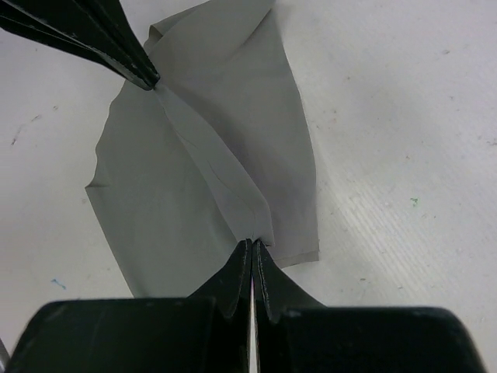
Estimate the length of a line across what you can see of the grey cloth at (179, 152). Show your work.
Physical span ≈ 19.0 cm
Edges: (95, 176), (305, 118)
Apparent span = sqrt((305 - 95)^2 + (176 - 118)^2) = 218 px
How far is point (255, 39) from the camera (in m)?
0.234
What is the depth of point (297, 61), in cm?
24.4
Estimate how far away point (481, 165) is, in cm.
21.8
